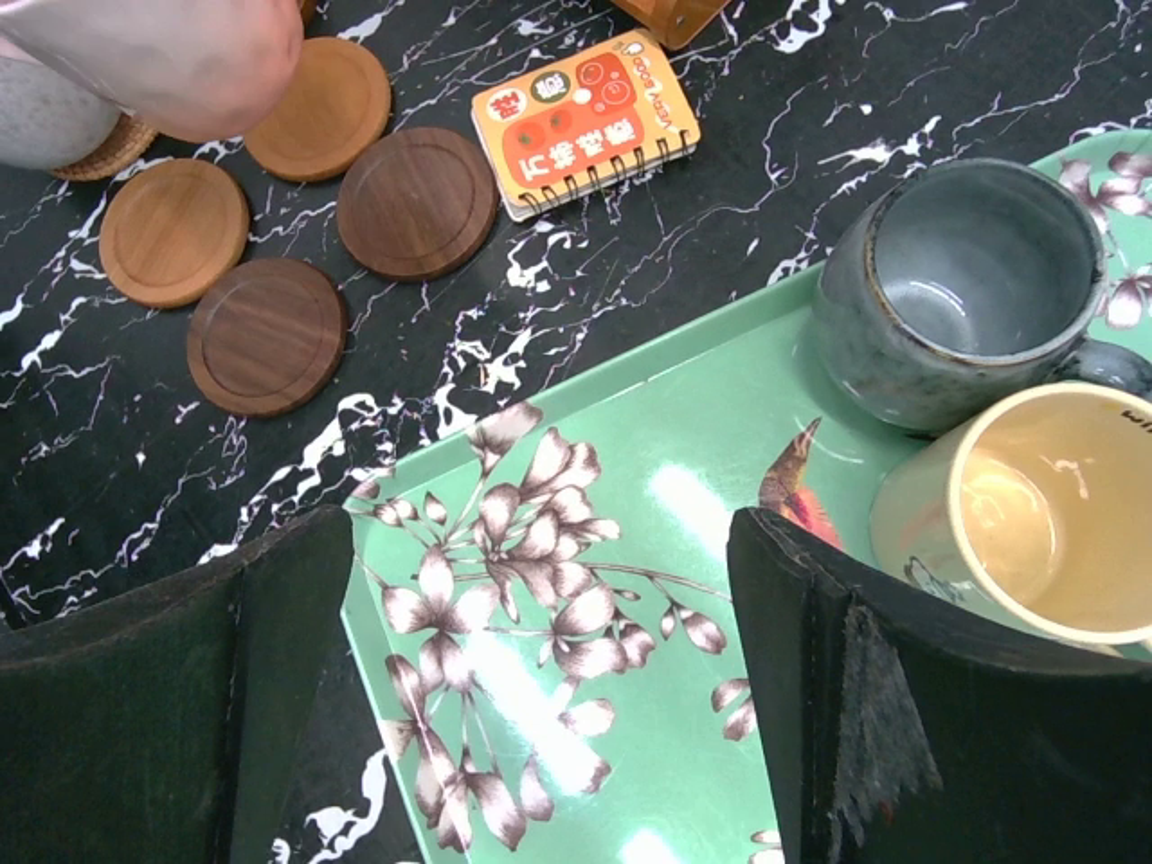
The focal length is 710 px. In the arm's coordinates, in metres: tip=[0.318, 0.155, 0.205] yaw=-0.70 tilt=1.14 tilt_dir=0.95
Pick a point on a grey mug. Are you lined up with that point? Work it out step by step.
Grey mug: pixel (962, 292)
Where the gripper would land if lowered straight down: (611, 574)
Gap right in the picture ≈ 0.161 m
Gap up in the picture ≈ 0.121 m
Picture right, in the arm's axes = (cos(yaw), sin(yaw)) = (cos(-0.70), sin(-0.70)) = (0.765, -0.644)
Picture up, in the arm's axes = (-sin(yaw), cos(yaw)) = (0.644, 0.765)
Move = gap right × picture right + gap up × picture up = 0.161 × (0.765, -0.644) + 0.121 × (0.644, 0.765) = (0.201, -0.011) m
Target = tip + move = (0.318, 0.155) + (0.201, -0.011) = (0.519, 0.144) m
Distance to move = √(0.201² + (-0.011)²) = 0.201 m
Lined up (within 0.02 m)? 0.201 ≥ 0.02, so no
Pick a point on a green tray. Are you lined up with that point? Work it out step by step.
Green tray: pixel (582, 729)
Where the gripper would land if lowered straight down: (611, 574)
Gap right in the picture ≈ -0.015 m
Gap up in the picture ≈ -0.068 m
Picture right, in the arm's axes = (cos(yaw), sin(yaw)) = (cos(-0.70), sin(-0.70)) = (0.765, -0.644)
Picture up, in the arm's axes = (-sin(yaw), cos(yaw)) = (0.644, 0.765)
Move = gap right × picture right + gap up × picture up = -0.015 × (0.765, -0.644) + (-0.068) × (0.644, 0.765) = (-0.055, -0.042) m
Target = tip + move = (0.318, 0.155) + (-0.055, -0.042) = (0.263, 0.113) m
Distance to move = √((-0.055)² + (-0.042)²) = 0.069 m
Lined up (within 0.02 m)? 0.069 ≥ 0.02, so no
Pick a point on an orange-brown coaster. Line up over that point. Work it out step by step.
Orange-brown coaster: pixel (173, 233)
Where the gripper would land if lowered straight down: (611, 574)
Gap right in the picture ≈ -0.243 m
Gap up in the picture ≈ 0.191 m
Picture right, in the arm's axes = (cos(yaw), sin(yaw)) = (cos(-0.70), sin(-0.70)) = (0.765, -0.644)
Picture up, in the arm's axes = (-sin(yaw), cos(yaw)) = (0.644, 0.765)
Move = gap right × picture right + gap up × picture up = -0.243 × (0.765, -0.644) + 0.191 × (0.644, 0.765) = (-0.063, 0.303) m
Target = tip + move = (0.318, 0.155) + (-0.063, 0.303) = (0.255, 0.458) m
Distance to move = √((-0.063)² + 0.303²) = 0.309 m
Lined up before moving (within 0.02 m)? 0.309 ≥ 0.02, so no
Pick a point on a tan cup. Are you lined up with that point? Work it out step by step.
Tan cup: pixel (1017, 521)
Where the gripper would land if lowered straight down: (611, 574)
Gap right in the picture ≈ 0.173 m
Gap up in the picture ≈ 0.019 m
Picture right, in the arm's axes = (cos(yaw), sin(yaw)) = (cos(-0.70), sin(-0.70)) = (0.765, -0.644)
Picture up, in the arm's axes = (-sin(yaw), cos(yaw)) = (0.644, 0.765)
Move = gap right × picture right + gap up × picture up = 0.173 × (0.765, -0.644) + 0.019 × (0.644, 0.765) = (0.145, -0.097) m
Target = tip + move = (0.318, 0.155) + (0.145, -0.097) = (0.463, 0.058) m
Distance to move = √(0.145² + (-0.097)²) = 0.174 m
Lined up (within 0.02 m)? 0.174 ≥ 0.02, so no
